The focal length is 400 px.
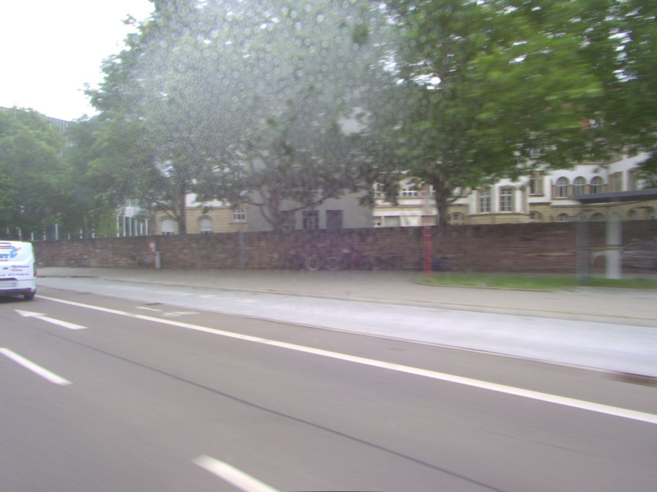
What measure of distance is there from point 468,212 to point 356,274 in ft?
111

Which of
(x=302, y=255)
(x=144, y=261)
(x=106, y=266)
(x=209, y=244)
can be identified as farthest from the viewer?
(x=106, y=266)

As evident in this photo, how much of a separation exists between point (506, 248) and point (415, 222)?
3034cm

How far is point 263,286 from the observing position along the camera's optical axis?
49.9 ft

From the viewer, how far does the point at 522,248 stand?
18.9m

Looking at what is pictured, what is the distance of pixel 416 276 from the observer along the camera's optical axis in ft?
56.7

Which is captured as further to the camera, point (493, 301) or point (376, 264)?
point (376, 264)

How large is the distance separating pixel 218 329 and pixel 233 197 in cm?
1864

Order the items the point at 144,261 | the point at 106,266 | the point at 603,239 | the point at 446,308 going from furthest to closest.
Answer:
the point at 106,266, the point at 144,261, the point at 603,239, the point at 446,308

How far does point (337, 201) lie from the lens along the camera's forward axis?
34.0 meters

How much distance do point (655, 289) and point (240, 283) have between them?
1390cm

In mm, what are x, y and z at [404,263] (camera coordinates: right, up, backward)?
(3914, -863, -20782)

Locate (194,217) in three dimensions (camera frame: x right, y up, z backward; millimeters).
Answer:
(-15996, 3242, -48365)

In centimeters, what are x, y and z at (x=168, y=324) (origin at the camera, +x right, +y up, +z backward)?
(-353, -168, -895)

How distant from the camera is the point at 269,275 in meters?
19.6

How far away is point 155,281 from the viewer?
19491mm

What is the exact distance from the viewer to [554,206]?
51761 mm

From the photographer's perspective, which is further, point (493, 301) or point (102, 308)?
point (102, 308)

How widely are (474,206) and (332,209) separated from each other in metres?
21.2

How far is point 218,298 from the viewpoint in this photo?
13.6 m

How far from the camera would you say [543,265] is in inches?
732

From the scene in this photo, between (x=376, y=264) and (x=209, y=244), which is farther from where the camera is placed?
(x=209, y=244)

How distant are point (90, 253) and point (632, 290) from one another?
34.7m
